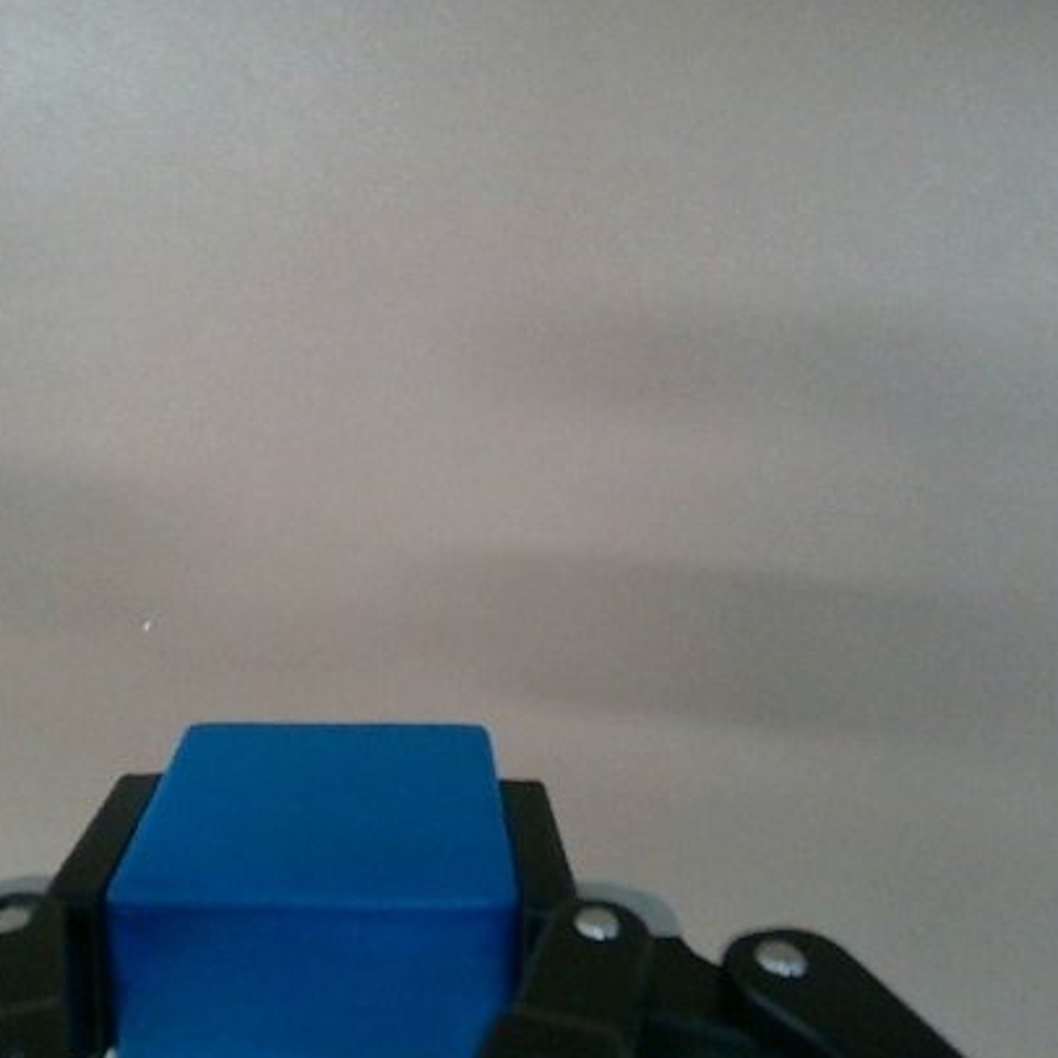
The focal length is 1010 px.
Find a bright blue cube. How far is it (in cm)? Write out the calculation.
Position in the image: (308, 897)
Opposite edges: (108, 906), (517, 906)
Size in the image = 517 - 108 = 409 px
Physical size ≈ 4.8 cm
Distance = focal length · physical size / size in the image = 1010 · 4.8 / 409 = 11.9 cm
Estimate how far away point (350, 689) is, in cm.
37.0
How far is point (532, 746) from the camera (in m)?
0.37
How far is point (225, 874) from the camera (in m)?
0.12
